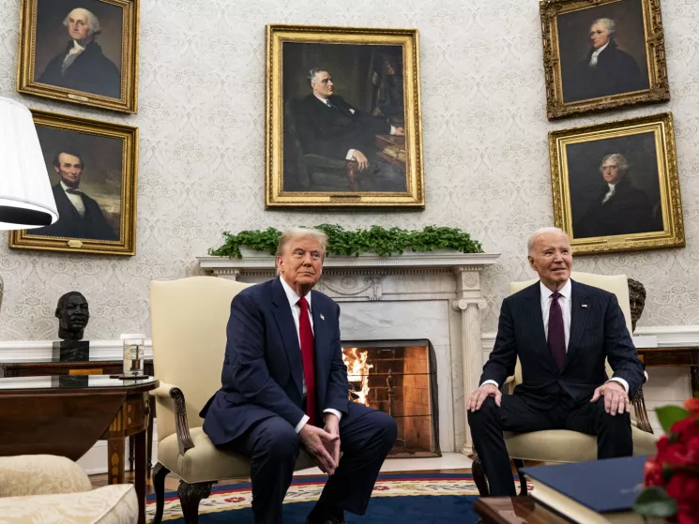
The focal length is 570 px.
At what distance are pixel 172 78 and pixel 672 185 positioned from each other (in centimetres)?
448

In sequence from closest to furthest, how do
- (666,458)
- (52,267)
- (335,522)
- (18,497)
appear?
(666,458)
(18,497)
(335,522)
(52,267)

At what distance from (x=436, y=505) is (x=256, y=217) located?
290cm

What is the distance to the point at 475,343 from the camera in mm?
4998

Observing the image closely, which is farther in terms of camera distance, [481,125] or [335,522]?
[481,125]

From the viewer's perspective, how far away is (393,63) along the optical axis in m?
5.54

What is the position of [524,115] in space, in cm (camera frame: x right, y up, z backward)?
(165, 138, -552)

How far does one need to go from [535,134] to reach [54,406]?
15.6ft

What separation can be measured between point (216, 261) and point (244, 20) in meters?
2.38

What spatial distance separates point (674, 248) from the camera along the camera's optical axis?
5072mm

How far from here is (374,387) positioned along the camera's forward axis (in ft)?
16.8

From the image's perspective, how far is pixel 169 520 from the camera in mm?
3022

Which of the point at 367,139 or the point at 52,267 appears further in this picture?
the point at 367,139

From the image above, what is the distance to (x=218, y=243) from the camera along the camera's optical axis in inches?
199

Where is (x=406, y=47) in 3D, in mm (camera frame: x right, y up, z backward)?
(544, 2061, -5546)

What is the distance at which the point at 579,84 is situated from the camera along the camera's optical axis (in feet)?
17.7

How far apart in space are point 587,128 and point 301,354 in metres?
3.95

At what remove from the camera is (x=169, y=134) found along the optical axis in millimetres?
5073

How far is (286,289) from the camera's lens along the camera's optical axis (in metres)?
2.70

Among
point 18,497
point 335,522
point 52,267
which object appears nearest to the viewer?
point 18,497

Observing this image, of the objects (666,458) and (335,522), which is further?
(335,522)

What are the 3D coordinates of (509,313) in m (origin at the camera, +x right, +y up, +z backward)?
(0.84, -0.27, -3.06)

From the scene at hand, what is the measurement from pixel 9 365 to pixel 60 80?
241 centimetres
